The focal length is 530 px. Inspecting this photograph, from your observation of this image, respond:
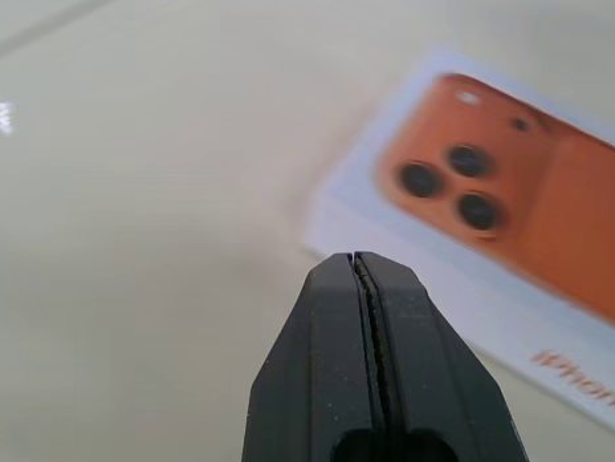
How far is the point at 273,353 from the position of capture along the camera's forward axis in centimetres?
7.1

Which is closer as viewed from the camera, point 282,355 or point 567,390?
point 282,355

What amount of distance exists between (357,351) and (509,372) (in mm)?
94

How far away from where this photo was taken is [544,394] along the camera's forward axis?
0.14 m

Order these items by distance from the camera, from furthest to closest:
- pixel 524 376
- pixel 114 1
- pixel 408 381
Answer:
1. pixel 114 1
2. pixel 524 376
3. pixel 408 381

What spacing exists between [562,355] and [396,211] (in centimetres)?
6.0

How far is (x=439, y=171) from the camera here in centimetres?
15.9

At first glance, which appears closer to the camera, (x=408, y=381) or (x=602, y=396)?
(x=408, y=381)

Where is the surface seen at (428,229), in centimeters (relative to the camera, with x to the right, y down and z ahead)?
(3.4, -0.1, 14.8)

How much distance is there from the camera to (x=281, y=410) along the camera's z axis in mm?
62

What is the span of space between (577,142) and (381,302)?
0.14 meters

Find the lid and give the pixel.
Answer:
(570, 235)

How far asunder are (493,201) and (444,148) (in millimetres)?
24

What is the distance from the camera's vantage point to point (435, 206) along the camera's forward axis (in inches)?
5.95

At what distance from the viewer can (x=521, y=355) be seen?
144 mm

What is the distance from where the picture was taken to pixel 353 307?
0.07 m

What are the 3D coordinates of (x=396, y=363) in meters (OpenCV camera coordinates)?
(0.011, 0.016, 0.065)

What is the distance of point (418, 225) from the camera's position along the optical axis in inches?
5.87
